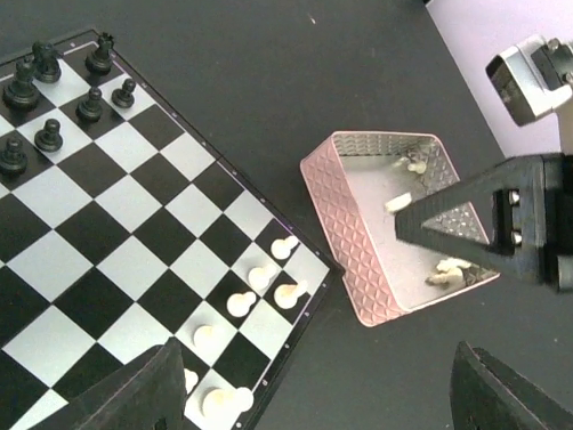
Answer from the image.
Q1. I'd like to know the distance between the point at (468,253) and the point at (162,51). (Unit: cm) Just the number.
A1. 31

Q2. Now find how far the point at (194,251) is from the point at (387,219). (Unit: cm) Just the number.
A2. 22

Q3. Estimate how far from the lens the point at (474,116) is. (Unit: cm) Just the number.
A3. 68

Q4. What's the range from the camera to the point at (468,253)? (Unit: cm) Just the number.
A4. 23

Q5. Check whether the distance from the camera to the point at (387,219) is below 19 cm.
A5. no

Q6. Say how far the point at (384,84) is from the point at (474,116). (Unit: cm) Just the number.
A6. 20

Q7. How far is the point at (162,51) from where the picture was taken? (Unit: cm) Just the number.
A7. 40

